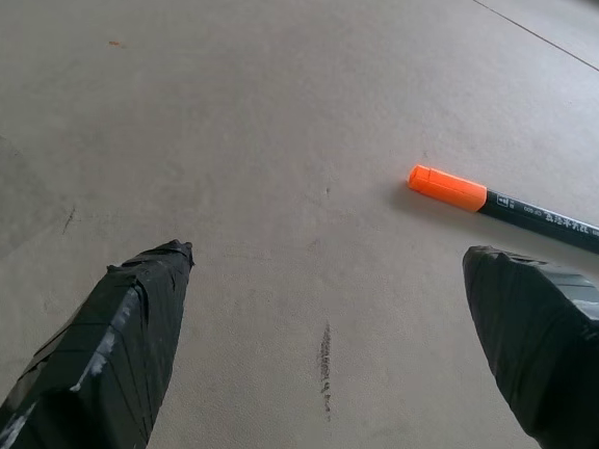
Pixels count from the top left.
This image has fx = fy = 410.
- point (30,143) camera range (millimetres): 150
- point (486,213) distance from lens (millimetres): 184
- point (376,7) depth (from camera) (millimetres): 268
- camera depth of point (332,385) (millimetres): 129
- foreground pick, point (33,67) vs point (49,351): point (49,351)
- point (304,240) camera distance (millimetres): 156
